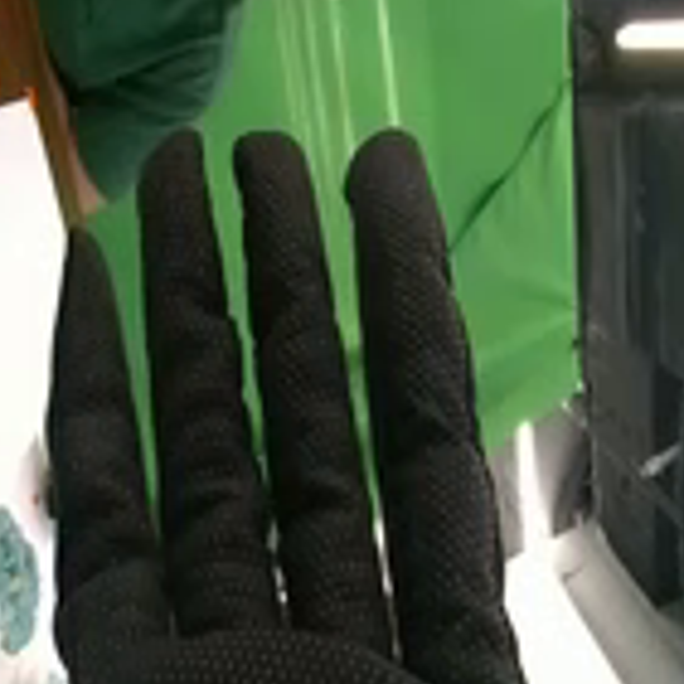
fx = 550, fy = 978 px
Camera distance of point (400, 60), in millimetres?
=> 1253 millimetres
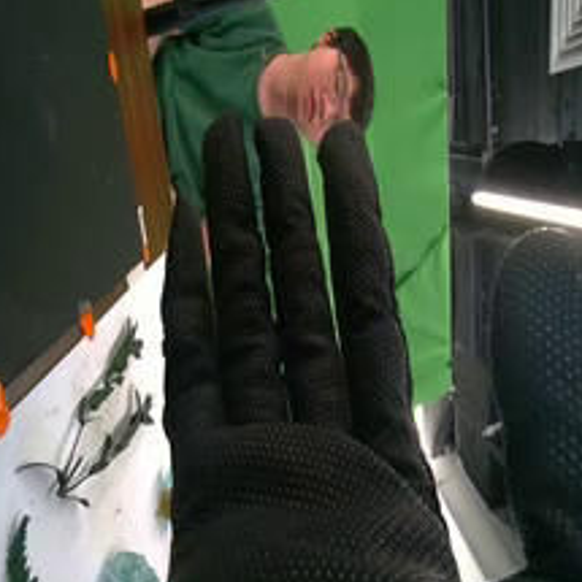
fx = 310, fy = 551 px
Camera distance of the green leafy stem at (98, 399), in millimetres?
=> 224 millimetres
